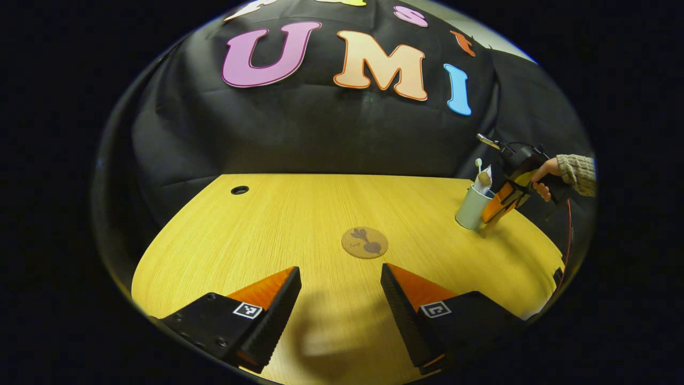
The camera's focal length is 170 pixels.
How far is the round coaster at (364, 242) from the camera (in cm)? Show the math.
Real size ≈ 8.4 cm
Edge pixels: (341, 243), (388, 243)
Size in the image = 388 - 341 = 47 px
Depth = focal length × real size / size in the image = 170 × 8.4 / 47 = 30.4 cm
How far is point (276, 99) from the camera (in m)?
0.394
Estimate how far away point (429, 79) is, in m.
0.430
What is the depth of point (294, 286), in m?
0.120
